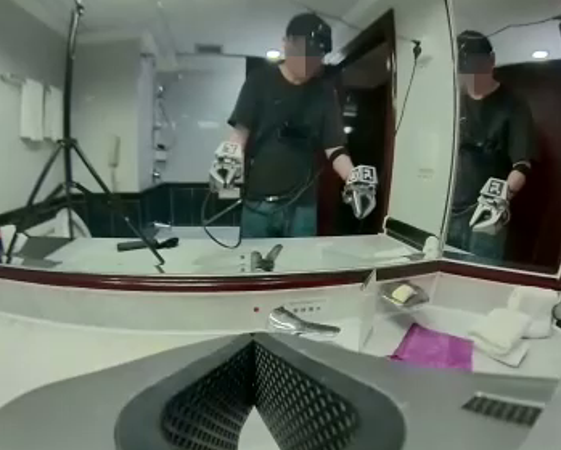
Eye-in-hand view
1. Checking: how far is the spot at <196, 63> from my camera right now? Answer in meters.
The spot at <196, 63> sits about 1.962 meters away.
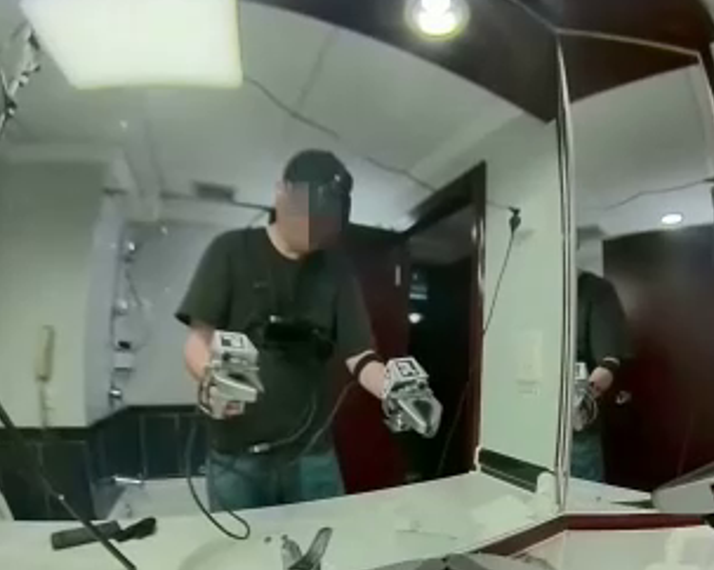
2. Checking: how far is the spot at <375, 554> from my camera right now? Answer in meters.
The spot at <375, 554> sits about 0.591 meters away.
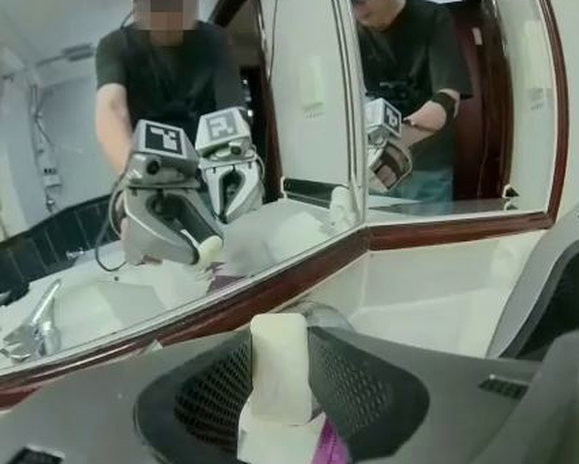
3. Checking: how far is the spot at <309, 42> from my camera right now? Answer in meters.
The spot at <309, 42> sits about 0.485 meters away.
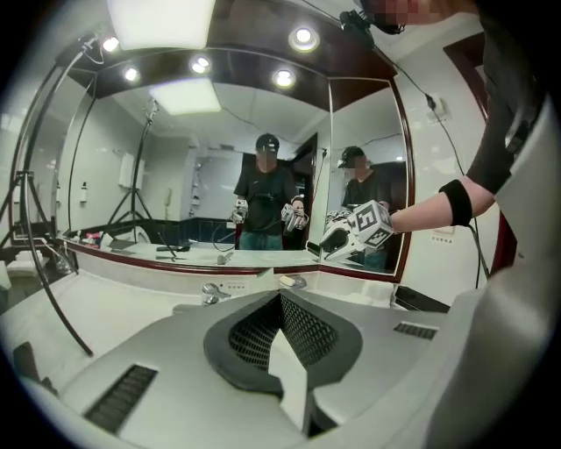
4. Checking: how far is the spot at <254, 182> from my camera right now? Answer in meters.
The spot at <254, 182> sits about 0.969 meters away.
